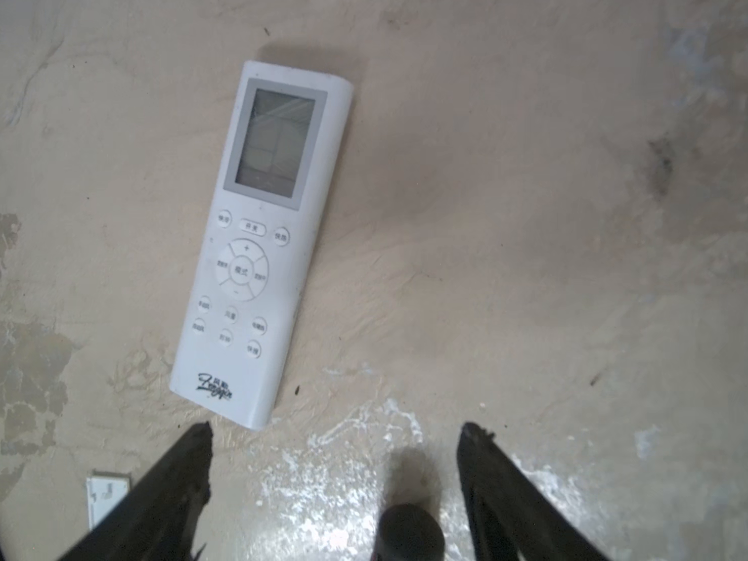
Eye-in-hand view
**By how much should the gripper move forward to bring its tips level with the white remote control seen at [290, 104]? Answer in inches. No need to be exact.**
roughly 4 inches

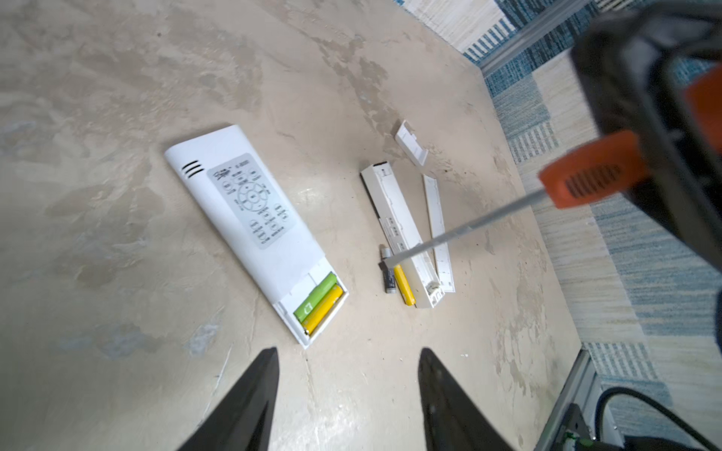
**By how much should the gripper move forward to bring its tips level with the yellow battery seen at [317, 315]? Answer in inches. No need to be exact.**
roughly 3 inches

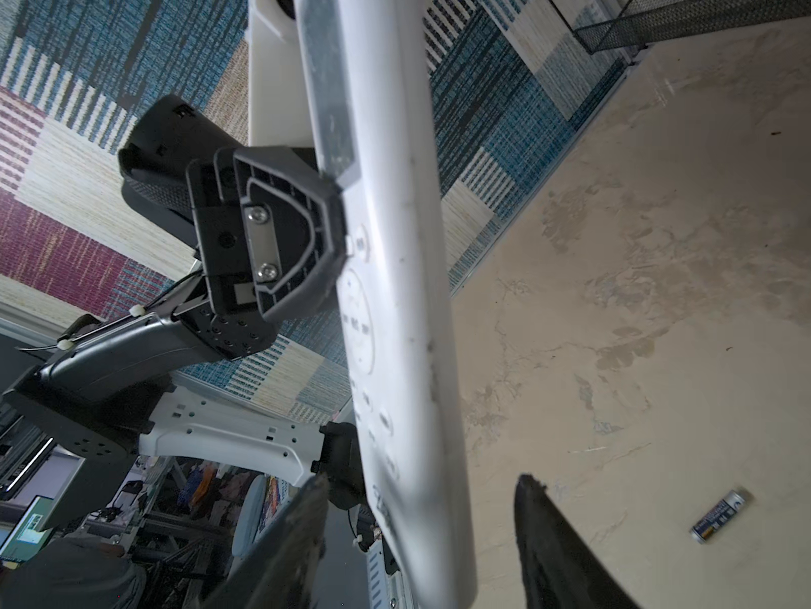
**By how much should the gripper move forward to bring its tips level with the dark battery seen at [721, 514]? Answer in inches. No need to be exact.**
roughly 3 inches

